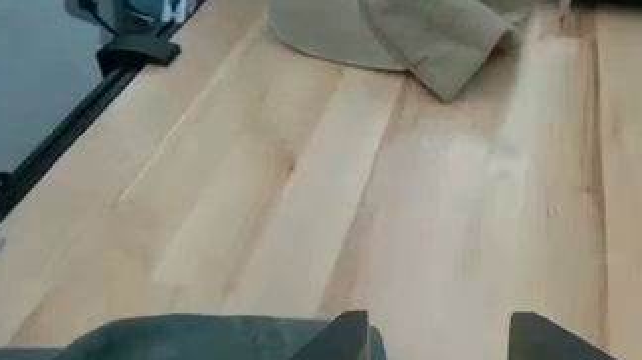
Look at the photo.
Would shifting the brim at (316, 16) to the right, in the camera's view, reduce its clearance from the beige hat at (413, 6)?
yes

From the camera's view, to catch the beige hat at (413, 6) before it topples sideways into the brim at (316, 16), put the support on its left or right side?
left

